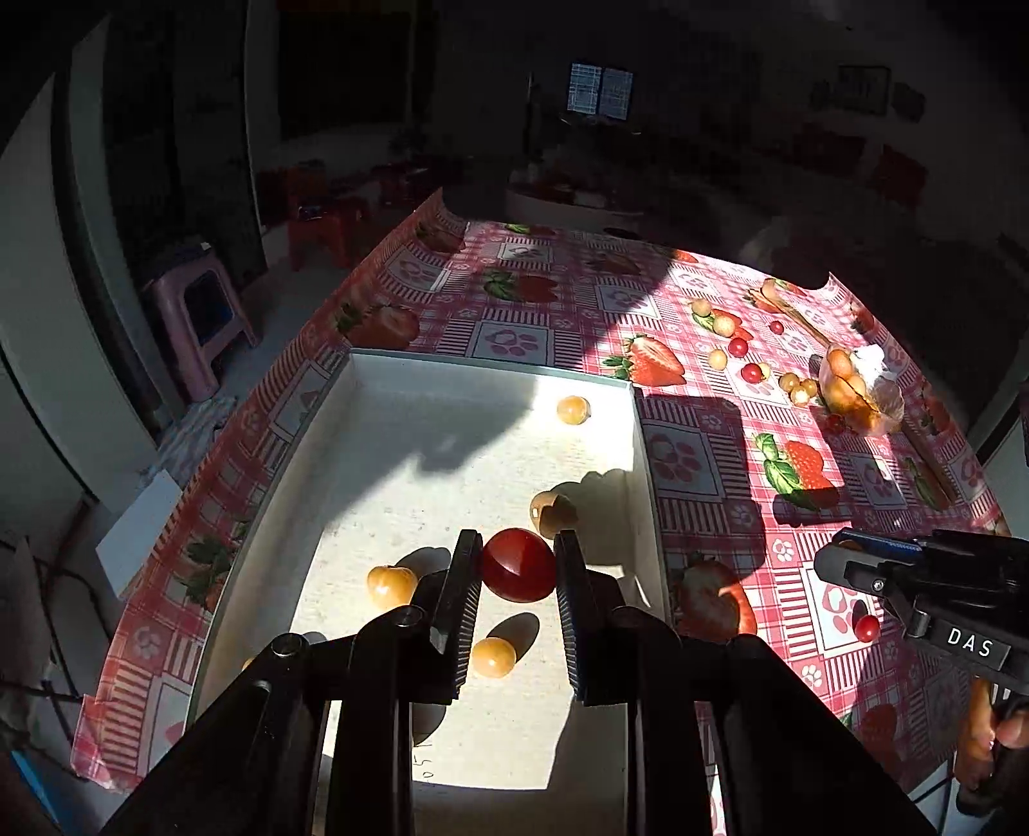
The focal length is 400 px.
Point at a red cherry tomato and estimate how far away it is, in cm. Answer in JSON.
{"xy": [519, 570], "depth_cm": 11.3}
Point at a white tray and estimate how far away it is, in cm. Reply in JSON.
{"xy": [412, 451], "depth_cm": 25.6}
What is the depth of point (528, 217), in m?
1.630
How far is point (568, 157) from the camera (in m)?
1.711
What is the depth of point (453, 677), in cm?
7.1
